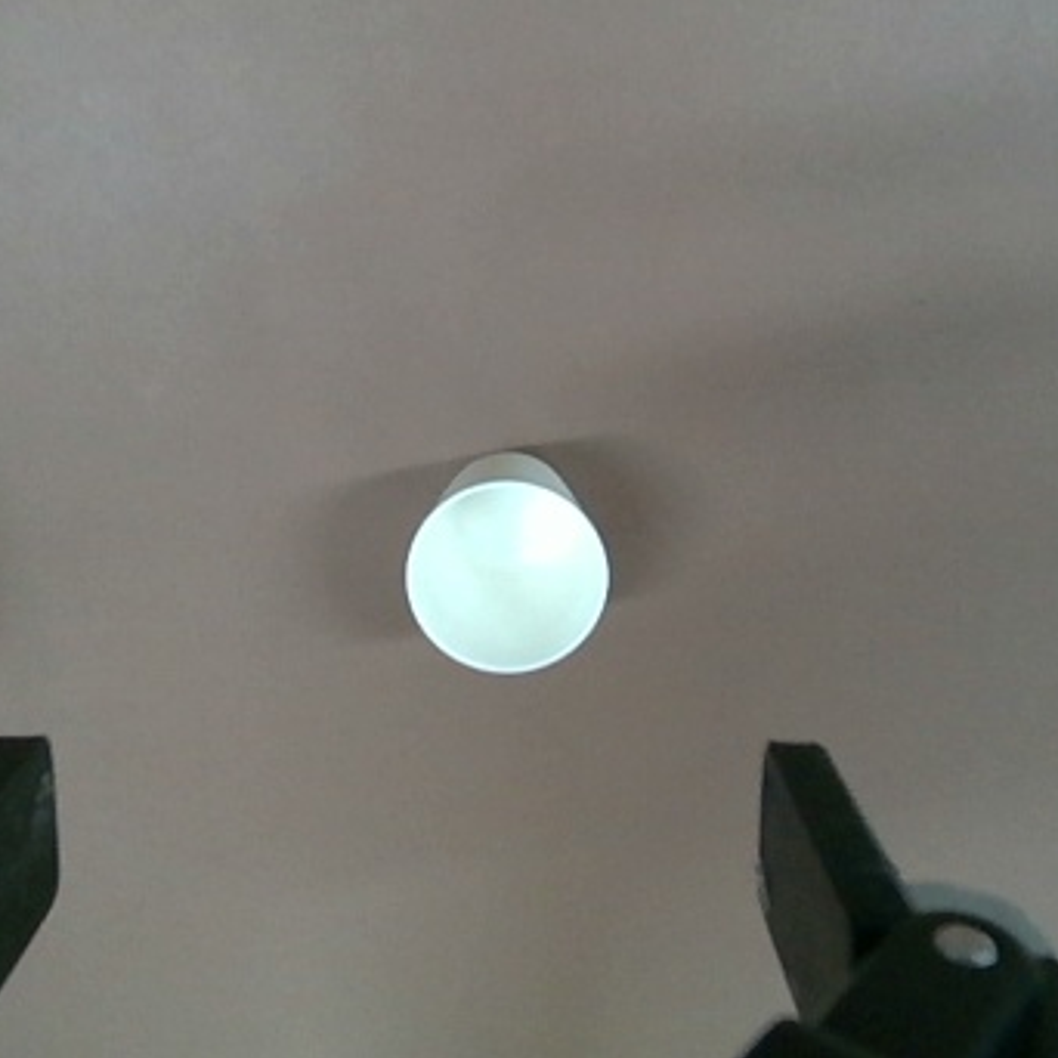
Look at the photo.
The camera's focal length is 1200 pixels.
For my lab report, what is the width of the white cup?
approx. 0.076 m

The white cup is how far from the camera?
approx. 0.462 m

